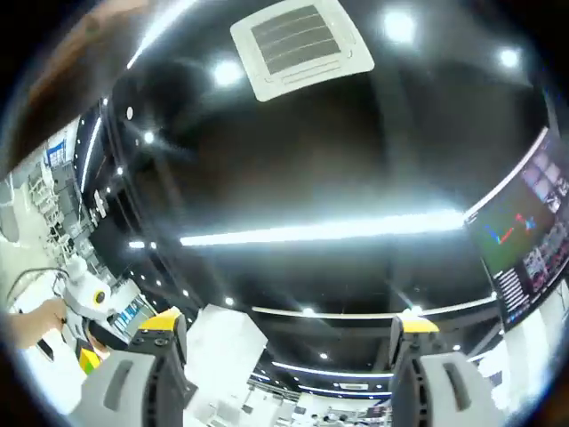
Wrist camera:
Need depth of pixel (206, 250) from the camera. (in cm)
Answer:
It's roughly 321.8 cm from the lens.
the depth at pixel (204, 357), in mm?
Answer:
2406 mm.
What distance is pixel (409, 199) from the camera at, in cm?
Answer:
Its depth is about 177.7 cm.
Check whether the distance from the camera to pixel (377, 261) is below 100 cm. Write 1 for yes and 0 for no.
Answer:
0
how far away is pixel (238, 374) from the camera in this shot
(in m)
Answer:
Depth: 2.596 m.
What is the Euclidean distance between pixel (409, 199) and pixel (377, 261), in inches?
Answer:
Best guess: 35.9 in.
